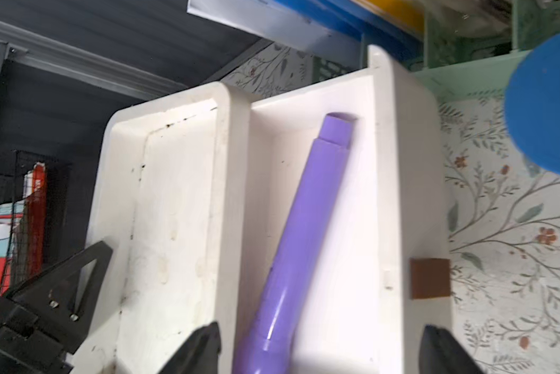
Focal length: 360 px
### Please report the distance between the fingertips and the open drawer located at column 387, row 184.
(A) 121 millimeters (B) 75 millimeters
A

